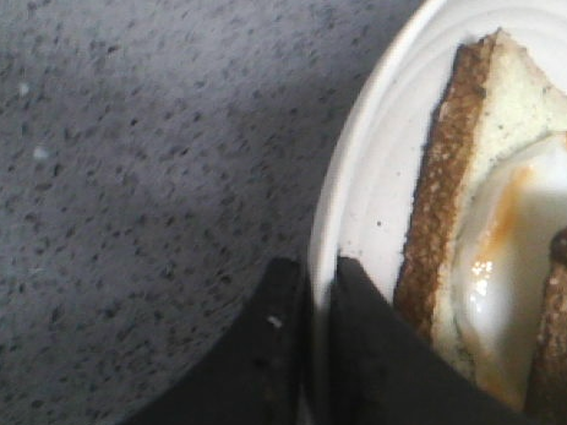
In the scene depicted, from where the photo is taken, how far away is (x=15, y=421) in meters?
0.158

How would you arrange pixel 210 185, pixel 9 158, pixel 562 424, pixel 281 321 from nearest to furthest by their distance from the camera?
pixel 281 321, pixel 562 424, pixel 9 158, pixel 210 185

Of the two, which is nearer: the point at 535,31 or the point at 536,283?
the point at 536,283

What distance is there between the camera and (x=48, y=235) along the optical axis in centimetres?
16.3

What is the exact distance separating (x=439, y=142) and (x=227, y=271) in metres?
0.072

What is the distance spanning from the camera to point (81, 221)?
16.6 centimetres

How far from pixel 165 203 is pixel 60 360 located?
4.8cm

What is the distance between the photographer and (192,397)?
75 millimetres

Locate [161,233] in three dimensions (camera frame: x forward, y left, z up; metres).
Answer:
(0.174, 0.035, -0.006)

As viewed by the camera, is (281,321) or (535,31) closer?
(281,321)

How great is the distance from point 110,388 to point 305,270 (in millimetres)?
75

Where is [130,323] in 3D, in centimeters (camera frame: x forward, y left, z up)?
(17.0, 4.1, -3.0)

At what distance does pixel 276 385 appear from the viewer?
79mm

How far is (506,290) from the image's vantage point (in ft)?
0.489

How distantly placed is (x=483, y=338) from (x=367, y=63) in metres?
0.103

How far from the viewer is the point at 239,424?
68mm

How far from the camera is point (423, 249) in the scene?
0.154 meters

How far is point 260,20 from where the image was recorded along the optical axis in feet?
0.623

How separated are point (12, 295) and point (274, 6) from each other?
0.376 ft

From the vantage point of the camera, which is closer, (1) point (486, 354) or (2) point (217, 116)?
(1) point (486, 354)

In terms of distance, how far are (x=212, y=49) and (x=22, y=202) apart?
69 millimetres

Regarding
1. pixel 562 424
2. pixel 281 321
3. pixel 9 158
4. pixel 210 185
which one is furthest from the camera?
pixel 210 185

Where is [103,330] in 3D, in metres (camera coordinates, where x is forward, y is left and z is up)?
(0.167, 0.048, -0.031)
